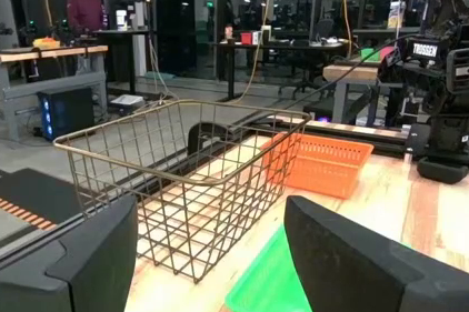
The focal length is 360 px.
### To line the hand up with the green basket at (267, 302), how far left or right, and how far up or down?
The offset is 0.064 m to the right and 0.179 m down.

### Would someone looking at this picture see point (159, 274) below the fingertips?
Yes.

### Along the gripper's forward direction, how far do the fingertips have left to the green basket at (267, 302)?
0.154 m in the pointing direction.

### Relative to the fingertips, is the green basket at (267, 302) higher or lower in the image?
In the image, the green basket at (267, 302) appears lower than the fingertips.

